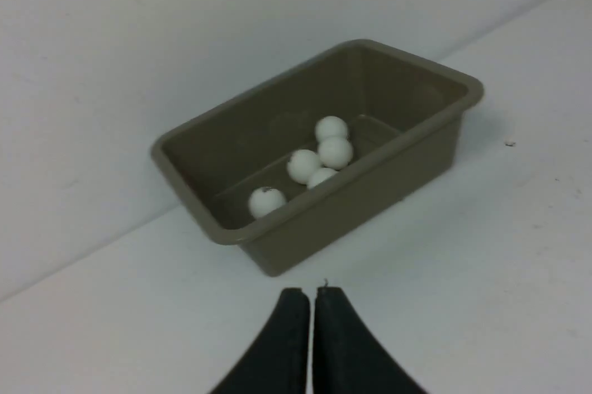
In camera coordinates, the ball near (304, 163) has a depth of 559mm.
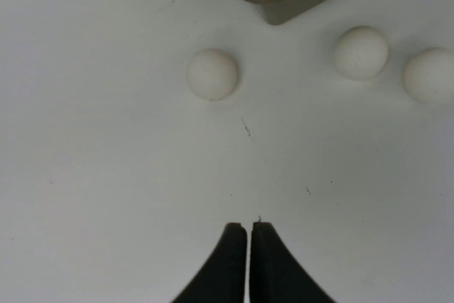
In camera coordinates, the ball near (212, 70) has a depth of 285mm.
